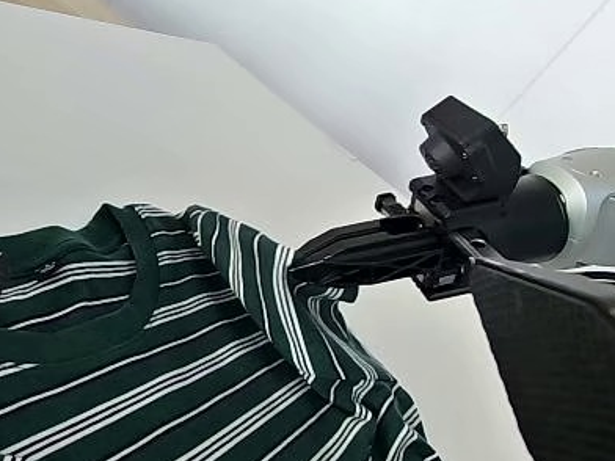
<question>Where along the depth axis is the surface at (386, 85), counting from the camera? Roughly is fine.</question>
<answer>0.86 metres.</answer>
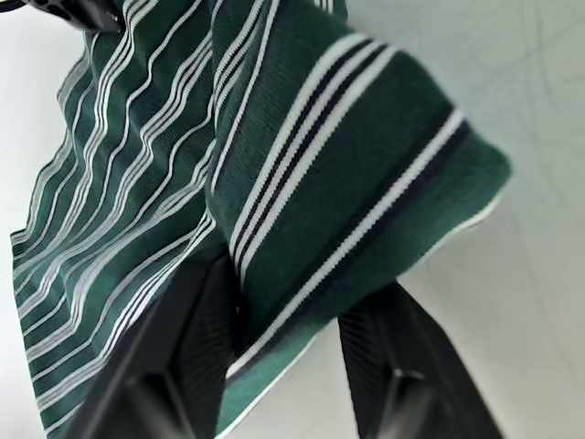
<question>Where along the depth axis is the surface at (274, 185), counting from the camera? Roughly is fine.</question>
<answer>0.07 metres.</answer>
